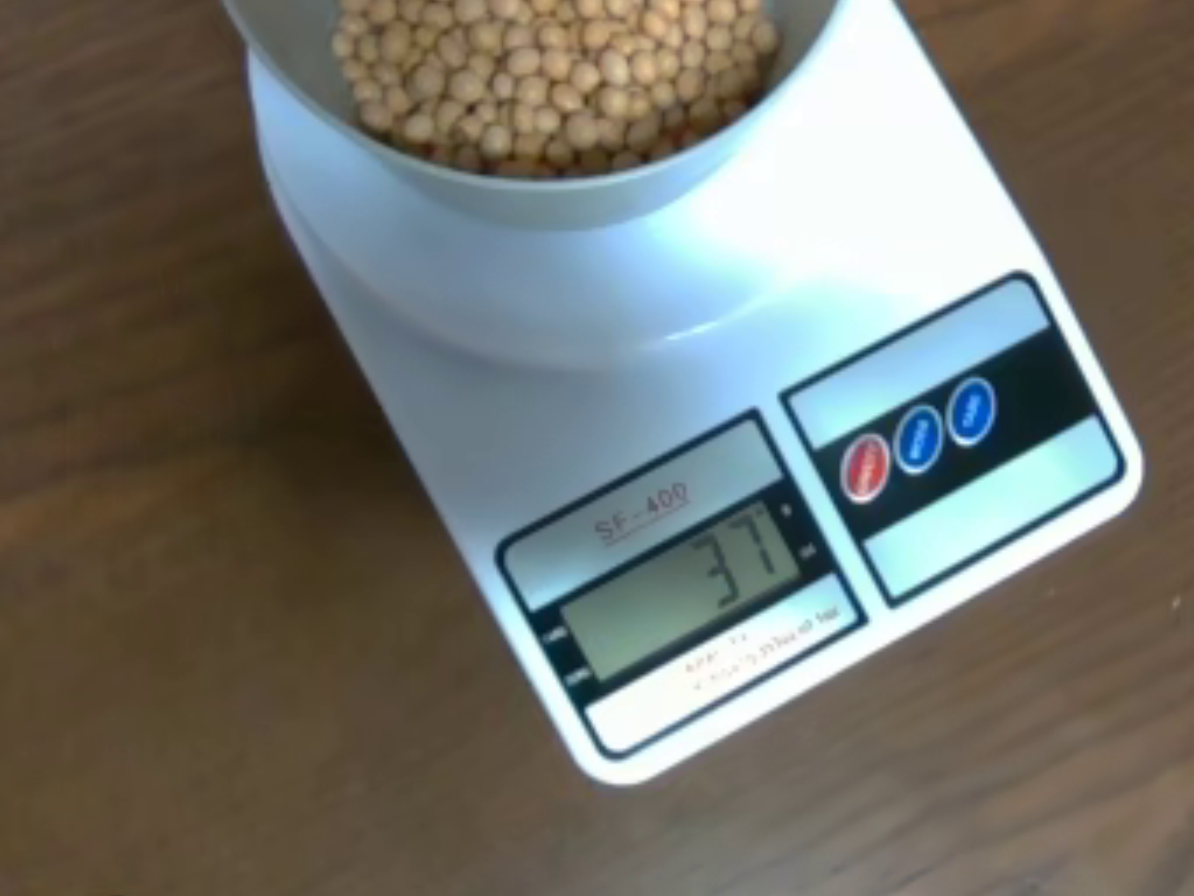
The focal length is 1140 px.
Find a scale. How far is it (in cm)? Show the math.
Position in the image: (754, 411)
Edge pixels: (404, 441), (973, 138)
Apparent size = √((973 - 404)² + (441 - 138)²) = 645 px
Actual size ≈ 15.0 cm
Depth = focal length · actual size / apparent size = 1140 · 15.0 / 645 = 26.5 cm
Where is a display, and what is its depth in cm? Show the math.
Position in the image: (723, 568)
Edge pixels: (579, 646), (782, 537)
Apparent size = √((782 - 579)² + (646 - 537)²) = 230 px
Actual size ≈ 5.2 cm
Depth = focal length · actual size / apparent size = 1140 · 5.2 / 230 = 25.8 cm
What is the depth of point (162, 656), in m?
0.262
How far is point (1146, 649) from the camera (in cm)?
28.1
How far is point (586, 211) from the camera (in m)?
0.217
